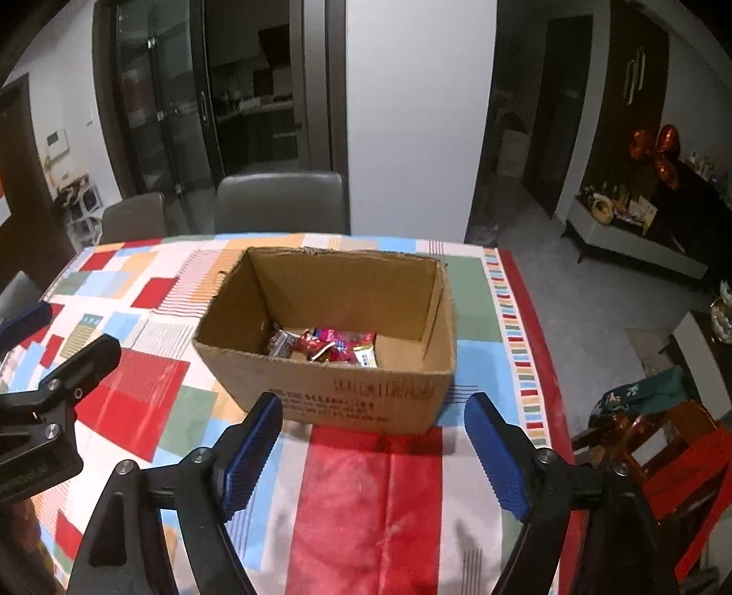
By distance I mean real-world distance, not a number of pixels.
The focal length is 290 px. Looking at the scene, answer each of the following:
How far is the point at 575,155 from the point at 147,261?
2.79m

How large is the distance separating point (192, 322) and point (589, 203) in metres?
2.38

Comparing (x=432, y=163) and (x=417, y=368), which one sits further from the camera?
(x=432, y=163)

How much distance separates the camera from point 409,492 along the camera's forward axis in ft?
0.87

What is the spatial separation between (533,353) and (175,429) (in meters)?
0.53

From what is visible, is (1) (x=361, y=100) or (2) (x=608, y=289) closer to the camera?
(1) (x=361, y=100)

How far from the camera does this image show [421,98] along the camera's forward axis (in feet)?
3.24

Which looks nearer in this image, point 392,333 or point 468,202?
point 392,333

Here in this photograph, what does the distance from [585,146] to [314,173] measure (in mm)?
2250

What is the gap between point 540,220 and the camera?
2220 mm

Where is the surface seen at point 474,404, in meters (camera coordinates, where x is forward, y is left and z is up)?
(0.106, -0.044, -0.043)

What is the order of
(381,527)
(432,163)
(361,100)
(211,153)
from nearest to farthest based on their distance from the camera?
1. (381,527)
2. (361,100)
3. (432,163)
4. (211,153)

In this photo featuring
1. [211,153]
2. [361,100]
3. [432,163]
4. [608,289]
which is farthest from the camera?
[608,289]

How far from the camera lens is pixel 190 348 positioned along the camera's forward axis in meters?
0.41

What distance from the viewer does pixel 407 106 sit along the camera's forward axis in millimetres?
1022

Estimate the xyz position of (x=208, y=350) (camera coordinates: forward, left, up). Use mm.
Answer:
(226, 137, -44)

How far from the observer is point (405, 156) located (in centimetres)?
118.4

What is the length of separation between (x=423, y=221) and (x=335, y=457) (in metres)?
1.28

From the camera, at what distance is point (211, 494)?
2.36 inches

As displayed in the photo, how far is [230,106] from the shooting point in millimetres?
2689

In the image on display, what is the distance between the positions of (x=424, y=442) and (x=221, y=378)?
0.778ft

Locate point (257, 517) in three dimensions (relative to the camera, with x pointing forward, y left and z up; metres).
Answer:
(0.239, 0.123, -0.240)

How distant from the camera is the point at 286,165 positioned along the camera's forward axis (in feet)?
9.84
